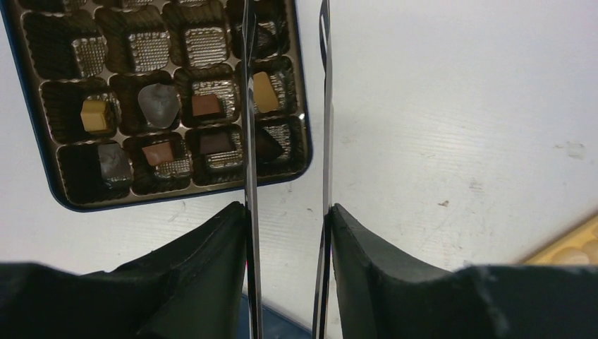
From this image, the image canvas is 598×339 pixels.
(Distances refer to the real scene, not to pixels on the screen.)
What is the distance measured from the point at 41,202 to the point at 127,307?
11.13 inches

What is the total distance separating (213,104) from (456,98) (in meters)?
0.23

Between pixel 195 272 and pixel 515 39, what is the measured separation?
363 mm

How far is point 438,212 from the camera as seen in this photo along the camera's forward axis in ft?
1.03

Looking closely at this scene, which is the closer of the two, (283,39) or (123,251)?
(283,39)

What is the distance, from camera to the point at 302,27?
0.27 metres

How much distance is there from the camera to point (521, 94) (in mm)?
307

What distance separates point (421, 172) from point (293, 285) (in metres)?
0.17

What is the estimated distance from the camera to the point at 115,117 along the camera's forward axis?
230 mm

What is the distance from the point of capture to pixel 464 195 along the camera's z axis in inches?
12.37

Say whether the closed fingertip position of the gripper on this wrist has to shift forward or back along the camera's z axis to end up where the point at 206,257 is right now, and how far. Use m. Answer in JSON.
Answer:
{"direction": "back", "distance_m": 0.066}

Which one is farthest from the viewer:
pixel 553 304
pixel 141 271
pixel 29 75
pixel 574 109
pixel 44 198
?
pixel 574 109

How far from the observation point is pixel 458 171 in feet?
1.01

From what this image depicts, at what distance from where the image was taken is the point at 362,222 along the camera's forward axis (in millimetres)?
302

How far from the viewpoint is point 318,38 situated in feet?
0.89

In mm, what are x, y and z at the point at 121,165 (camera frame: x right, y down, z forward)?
(-136, -6, 234)

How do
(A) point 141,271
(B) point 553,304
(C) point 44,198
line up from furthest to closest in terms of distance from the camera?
(C) point 44,198 → (A) point 141,271 → (B) point 553,304

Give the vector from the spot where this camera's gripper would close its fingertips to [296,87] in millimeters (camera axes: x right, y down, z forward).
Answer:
(5, -78, 71)

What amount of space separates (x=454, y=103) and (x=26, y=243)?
412mm

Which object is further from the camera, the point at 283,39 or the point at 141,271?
the point at 283,39

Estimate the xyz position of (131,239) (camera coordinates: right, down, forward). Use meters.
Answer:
(-0.150, 0.060, 0.273)

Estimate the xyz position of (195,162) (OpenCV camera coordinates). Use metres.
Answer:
(-0.078, -0.009, 0.233)

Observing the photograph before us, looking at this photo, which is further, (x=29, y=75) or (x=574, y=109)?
(x=574, y=109)

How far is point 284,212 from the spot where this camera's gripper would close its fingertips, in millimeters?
142

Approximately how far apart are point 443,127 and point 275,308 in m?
0.24

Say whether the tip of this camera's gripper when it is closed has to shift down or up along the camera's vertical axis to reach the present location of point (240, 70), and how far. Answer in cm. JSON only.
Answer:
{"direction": "up", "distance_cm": 9.2}

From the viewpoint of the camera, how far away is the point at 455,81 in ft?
0.97
